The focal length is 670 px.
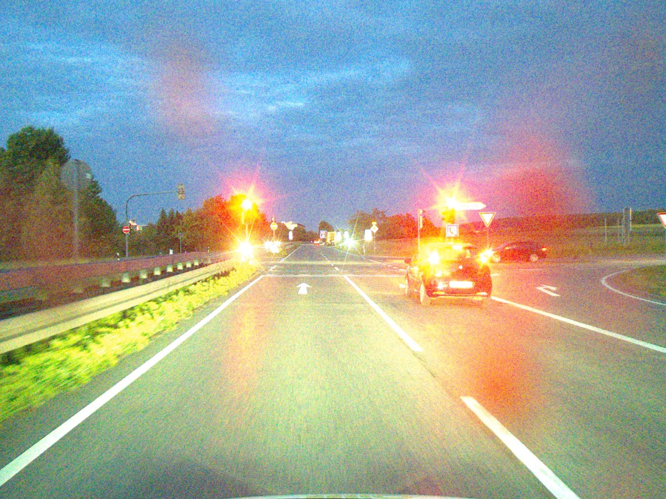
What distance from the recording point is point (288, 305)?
16.0 metres

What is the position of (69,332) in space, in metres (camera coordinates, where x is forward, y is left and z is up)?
(8.21, 3.23, -0.98)

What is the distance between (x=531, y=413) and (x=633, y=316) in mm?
9196

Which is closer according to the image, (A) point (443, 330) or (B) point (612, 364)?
(B) point (612, 364)

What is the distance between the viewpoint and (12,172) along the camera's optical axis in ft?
186

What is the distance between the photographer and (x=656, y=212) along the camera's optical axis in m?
32.7

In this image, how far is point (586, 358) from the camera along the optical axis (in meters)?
8.94

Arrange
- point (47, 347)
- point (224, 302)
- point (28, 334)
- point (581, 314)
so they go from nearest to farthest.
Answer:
point (28, 334), point (47, 347), point (581, 314), point (224, 302)

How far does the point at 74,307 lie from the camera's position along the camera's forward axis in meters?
8.25

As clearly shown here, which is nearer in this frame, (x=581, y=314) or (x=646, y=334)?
(x=646, y=334)

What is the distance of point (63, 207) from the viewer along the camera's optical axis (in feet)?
177

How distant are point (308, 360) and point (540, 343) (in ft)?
12.2

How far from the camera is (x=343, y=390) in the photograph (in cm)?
691

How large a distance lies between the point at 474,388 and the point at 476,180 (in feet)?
96.2

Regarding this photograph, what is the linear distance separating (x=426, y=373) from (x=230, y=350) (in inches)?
117

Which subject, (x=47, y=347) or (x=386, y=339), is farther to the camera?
(x=386, y=339)

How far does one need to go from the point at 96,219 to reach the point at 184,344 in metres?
53.8

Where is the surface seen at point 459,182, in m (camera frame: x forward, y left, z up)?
(35.10, -6.59, 3.33)

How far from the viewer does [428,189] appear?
3509 cm

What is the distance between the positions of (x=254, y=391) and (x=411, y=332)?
16.0ft

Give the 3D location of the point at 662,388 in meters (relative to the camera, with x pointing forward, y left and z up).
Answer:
(7.09, -3.44, -1.39)

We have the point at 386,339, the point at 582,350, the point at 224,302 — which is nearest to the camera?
the point at 582,350

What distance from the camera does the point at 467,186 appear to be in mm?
35224
